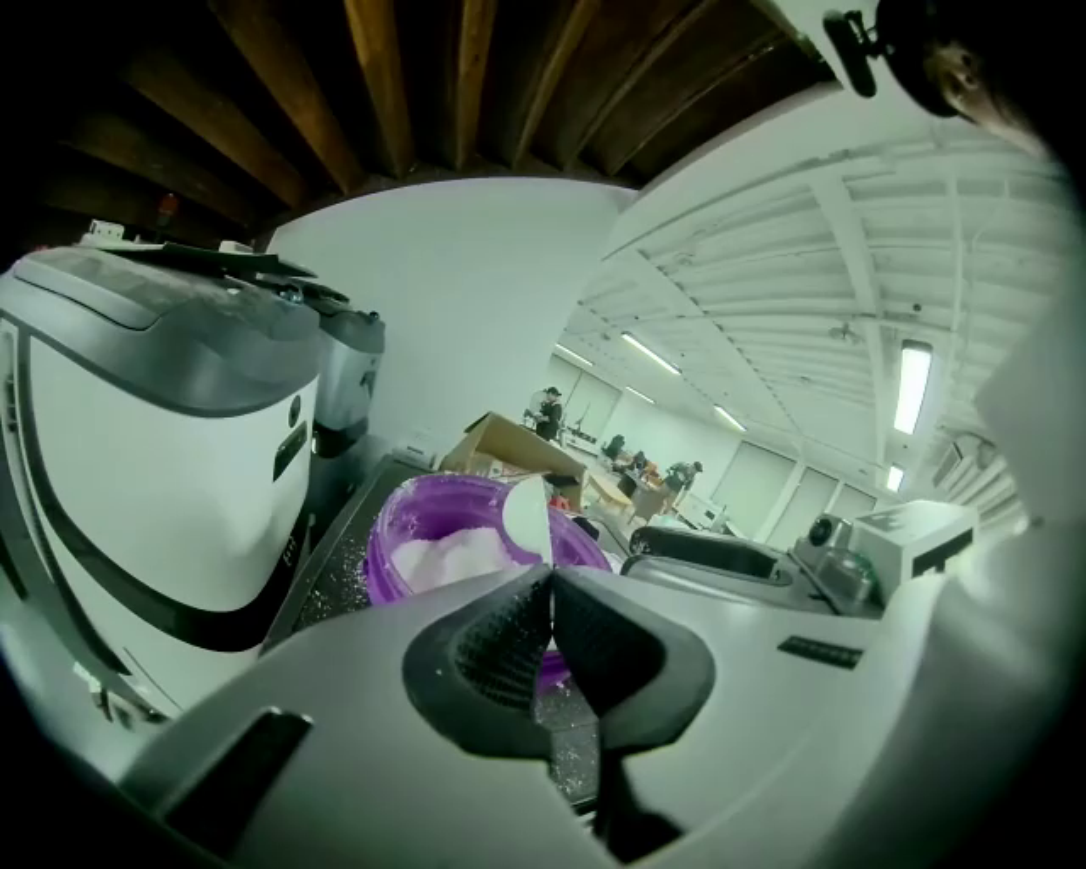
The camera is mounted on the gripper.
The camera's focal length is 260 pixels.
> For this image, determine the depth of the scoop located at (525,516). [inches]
Maybe 5.6 inches.
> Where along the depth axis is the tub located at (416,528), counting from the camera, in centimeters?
About 19.5 centimeters from the camera.
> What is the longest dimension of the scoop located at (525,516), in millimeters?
Maybe 42 millimeters.
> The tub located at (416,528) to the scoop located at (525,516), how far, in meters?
It's about 0.114 meters.
